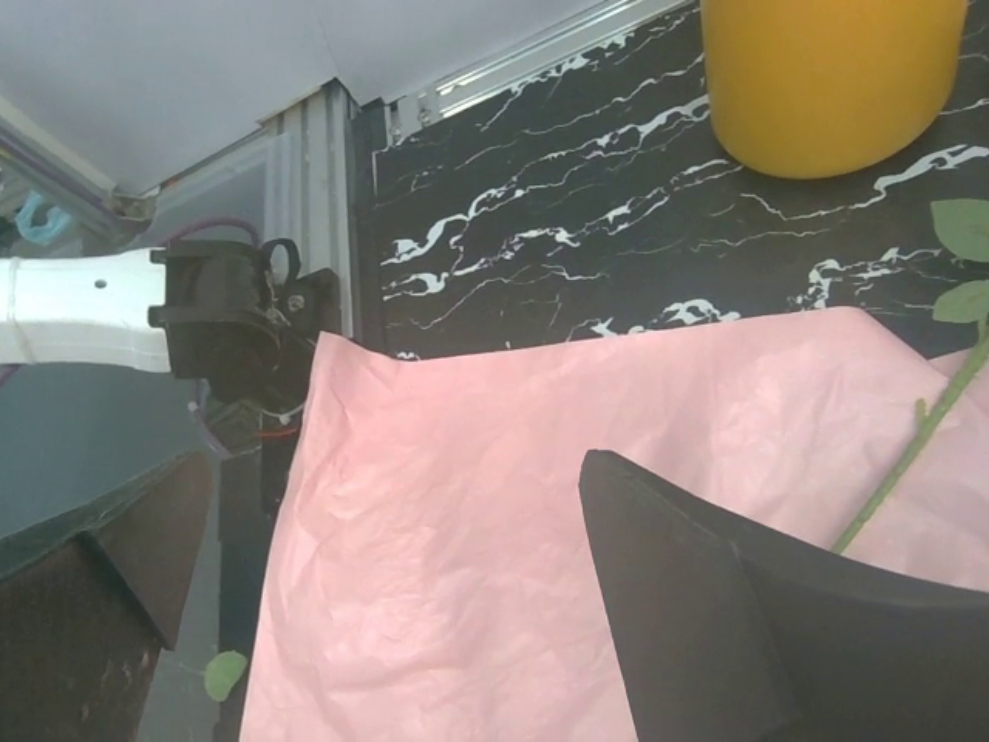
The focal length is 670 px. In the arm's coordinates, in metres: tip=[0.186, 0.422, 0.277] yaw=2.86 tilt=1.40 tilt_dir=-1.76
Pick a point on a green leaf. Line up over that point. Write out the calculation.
Green leaf: pixel (986, 232)
Going straight down, the gripper lands at: (613, 621)
Gap right in the image ≈ 0.207 m
Gap up in the image ≈ 0.156 m
Image right, in the arm's axes = (cos(yaw), sin(yaw)) = (cos(2.86), sin(2.86)) = (-0.961, 0.278)
Image up, in the arm's axes = (-sin(yaw), cos(yaw)) = (-0.278, -0.961)
Move = gap right × image right + gap up × image up = 0.207 × (-0.961, 0.278) + 0.156 × (-0.278, -0.961) = (-0.242, -0.092) m
Goal = tip + move = (0.186, 0.422) + (-0.242, -0.092) = (-0.056, 0.330) m
Distance to move = √((-0.242)² + (-0.092)²) = 0.259 m
Already lined up (within 0.02 m)? 0.259 ≥ 0.02, so no
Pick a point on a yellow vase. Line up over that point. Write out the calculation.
Yellow vase: pixel (832, 70)
Going straight down, the gripper lands at: (613, 621)
Gap right in the image ≈ 0.158 m
Gap up in the image ≈ 0.226 m
Image right, in the arm's axes = (cos(yaw), sin(yaw)) = (cos(2.86), sin(2.86)) = (-0.961, 0.278)
Image up, in the arm's axes = (-sin(yaw), cos(yaw)) = (-0.278, -0.961)
Move = gap right × image right + gap up × image up = 0.158 × (-0.961, 0.278) + 0.226 × (-0.278, -0.961) = (-0.215, -0.173) m
Goal = tip + move = (0.186, 0.422) + (-0.215, -0.173) = (-0.029, 0.249) m
Distance to move = √((-0.215)² + (-0.173)²) = 0.276 m
Already lined up (within 0.02 m)? 0.276 ≥ 0.02, so no
